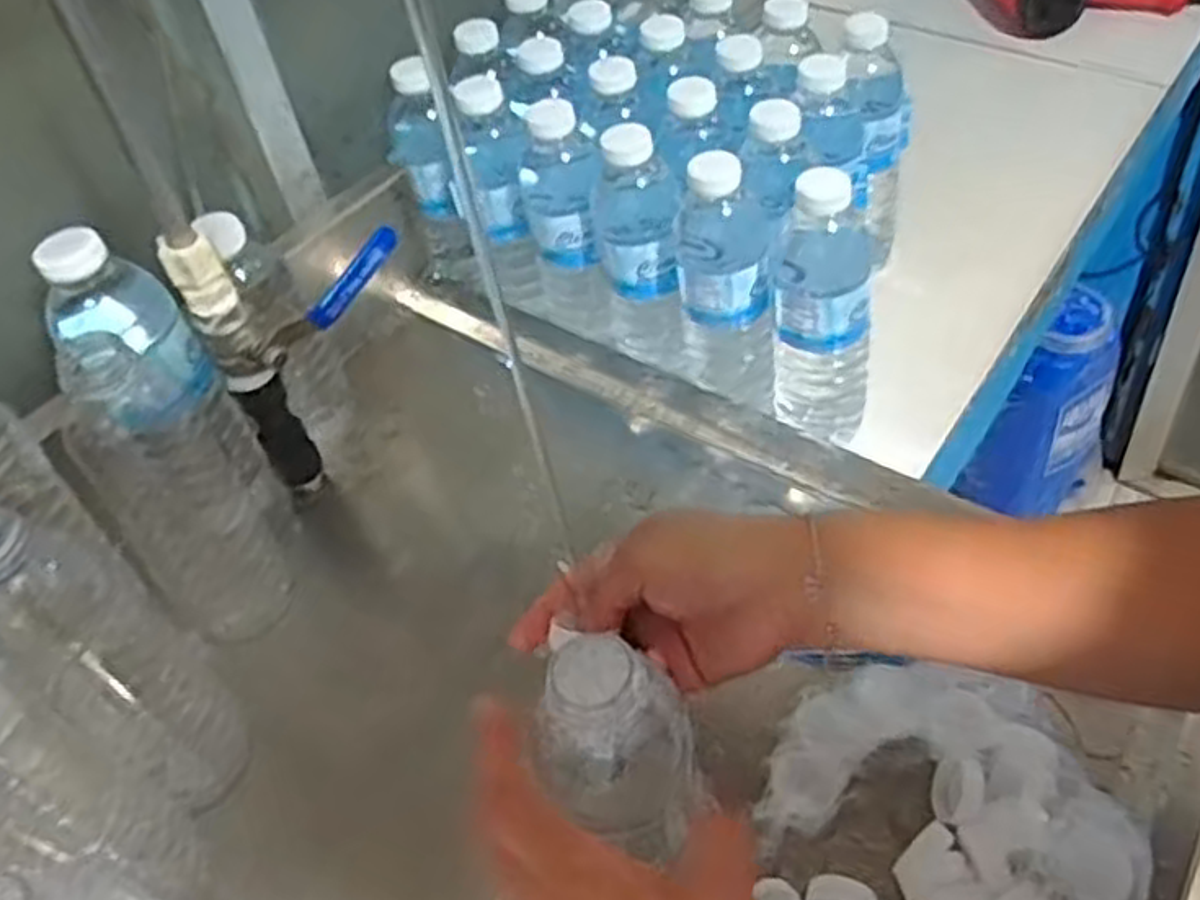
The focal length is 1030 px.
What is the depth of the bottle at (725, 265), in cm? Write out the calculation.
Opposite edges: (725, 149), (724, 399)
Actual size: about 15.6 cm
Size in pixels = sqrt((725 - 724)^2 + (399 - 149)^2) = 250 px
Distance from the camera = focal length * actual size / size in pixels = 1030 * 15.6 / 250 = 64.3 cm
